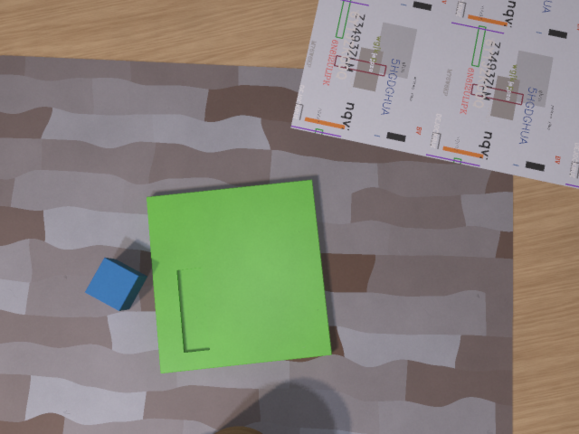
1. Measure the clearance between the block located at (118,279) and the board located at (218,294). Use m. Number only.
0.006
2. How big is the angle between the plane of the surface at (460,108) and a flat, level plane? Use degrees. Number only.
0
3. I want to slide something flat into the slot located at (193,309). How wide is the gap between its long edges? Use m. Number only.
0.021
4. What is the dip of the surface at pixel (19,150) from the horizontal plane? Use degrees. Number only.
0
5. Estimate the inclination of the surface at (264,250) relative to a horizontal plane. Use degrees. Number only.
0
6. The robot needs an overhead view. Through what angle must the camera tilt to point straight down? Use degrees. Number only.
7
